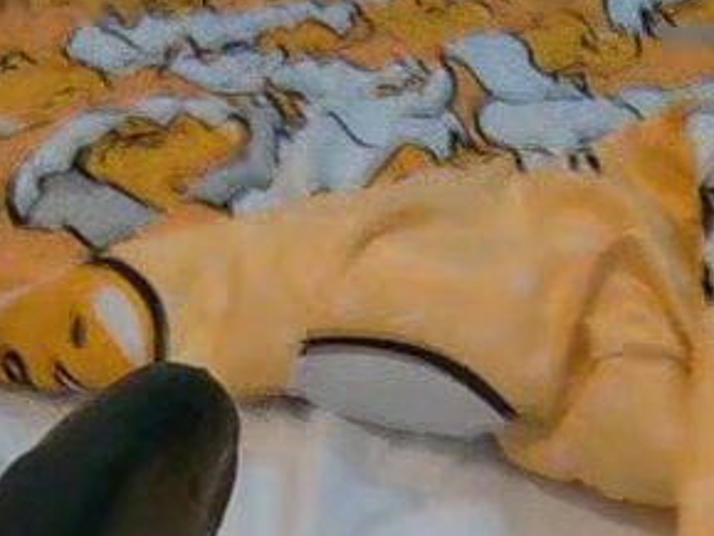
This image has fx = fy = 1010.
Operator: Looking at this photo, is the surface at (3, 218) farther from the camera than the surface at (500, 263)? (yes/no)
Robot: yes
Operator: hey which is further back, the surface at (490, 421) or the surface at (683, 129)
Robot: the surface at (683, 129)
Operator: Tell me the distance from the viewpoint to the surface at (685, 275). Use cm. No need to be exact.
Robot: 33cm
